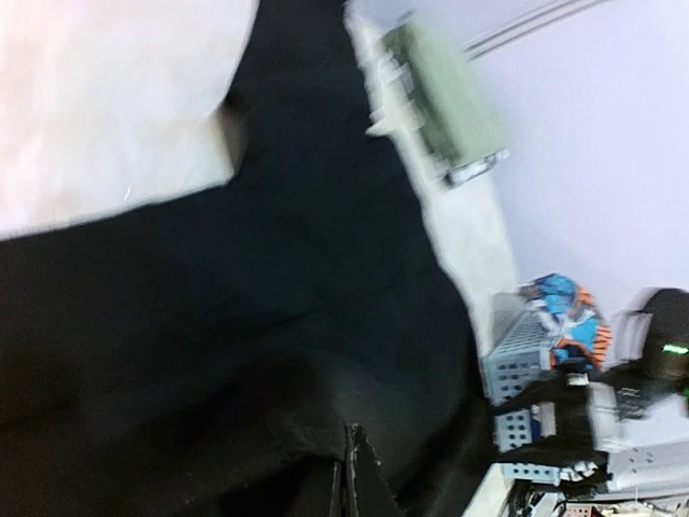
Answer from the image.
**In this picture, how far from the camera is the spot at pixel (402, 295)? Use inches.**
I'd estimate 12.4 inches.

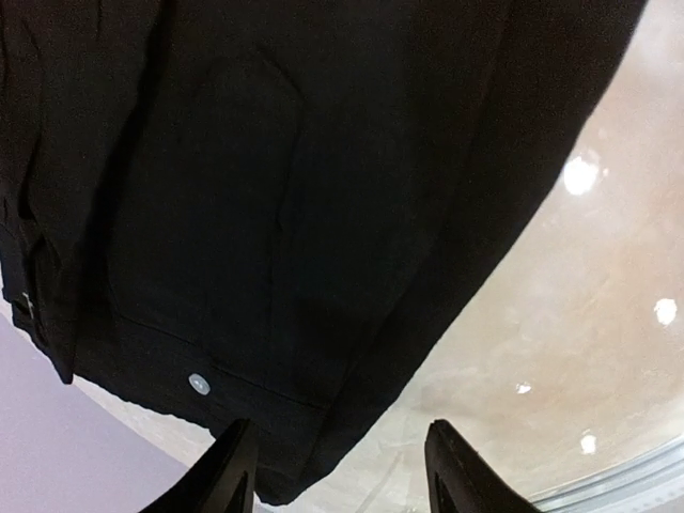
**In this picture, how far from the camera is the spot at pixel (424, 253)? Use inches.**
I'd estimate 3.6 inches.

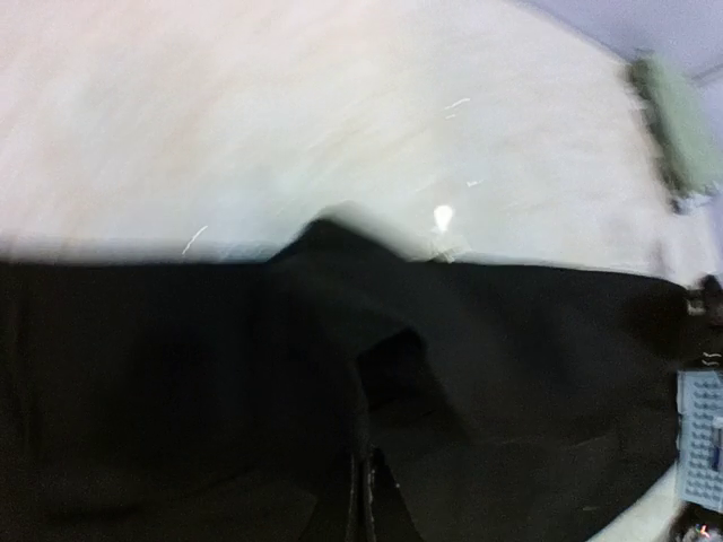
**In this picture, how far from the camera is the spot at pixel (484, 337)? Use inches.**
I'd estimate 10.1 inches.

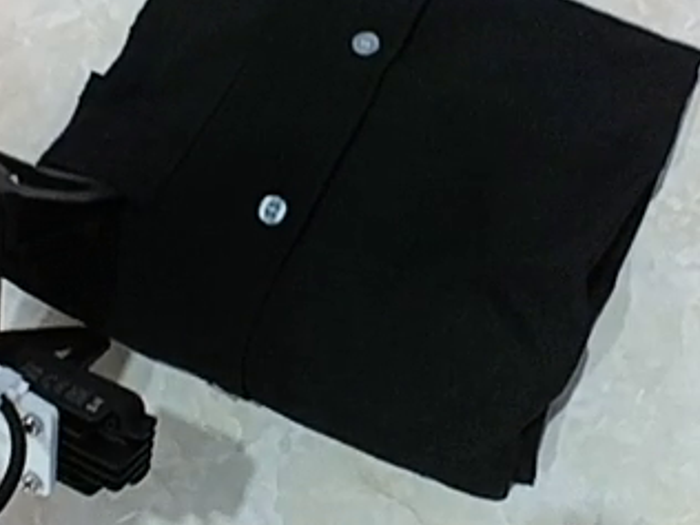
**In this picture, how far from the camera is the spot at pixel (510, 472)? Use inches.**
I'd estimate 11.3 inches.

